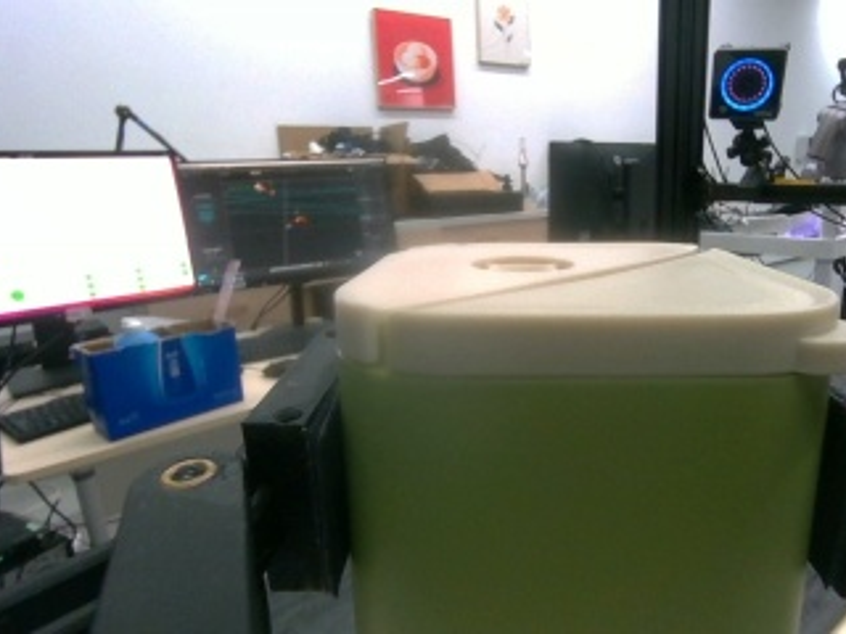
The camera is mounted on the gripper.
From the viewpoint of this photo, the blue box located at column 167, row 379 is 106.0 cm away.
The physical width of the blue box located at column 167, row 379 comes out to 15.0 cm.
